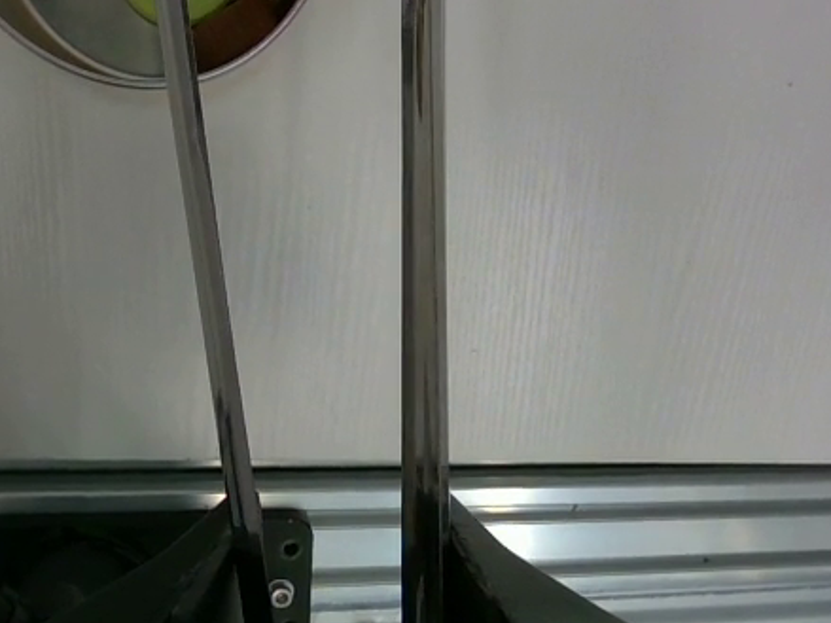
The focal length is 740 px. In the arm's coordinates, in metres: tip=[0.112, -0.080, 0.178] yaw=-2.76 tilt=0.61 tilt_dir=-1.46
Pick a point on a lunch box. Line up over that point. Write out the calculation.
Lunch box: pixel (52, 25)
Where the gripper would land: (269, 347)
Error right in the picture ≈ -0.074 m
Error up in the picture ≈ 0.121 m
Picture right, in the arm's axes = (cos(yaw), sin(yaw)) = (cos(-2.76), sin(-2.76)) = (-0.928, -0.372)
Picture up, in the arm's axes = (-sin(yaw), cos(yaw)) = (0.372, -0.928)
Move = error right × picture right + error up × picture up = -0.074 × (-0.928, -0.372) + 0.121 × (0.372, -0.928) = (0.114, -0.085) m
New position = tip + move = (0.112, -0.080) + (0.114, -0.085) = (0.226, -0.165) m
Length of the move = √(0.114² + (-0.085)²) = 0.142 m
Lined up before the move (within 0.02 m)? 0.142 ≥ 0.02, so no
